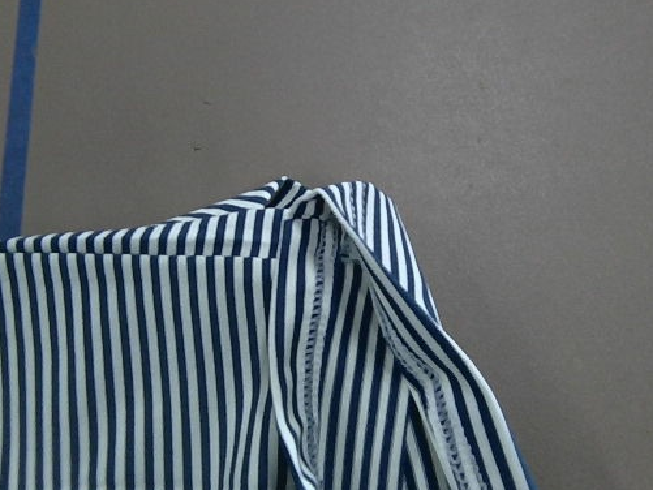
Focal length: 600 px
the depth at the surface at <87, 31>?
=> around 263 millimetres
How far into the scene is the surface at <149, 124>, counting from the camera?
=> around 247 millimetres
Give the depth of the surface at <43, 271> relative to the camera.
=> around 205 millimetres
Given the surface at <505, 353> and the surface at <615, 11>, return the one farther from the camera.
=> the surface at <615, 11>
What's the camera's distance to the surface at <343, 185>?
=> around 208 millimetres
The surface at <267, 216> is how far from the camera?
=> around 210 millimetres
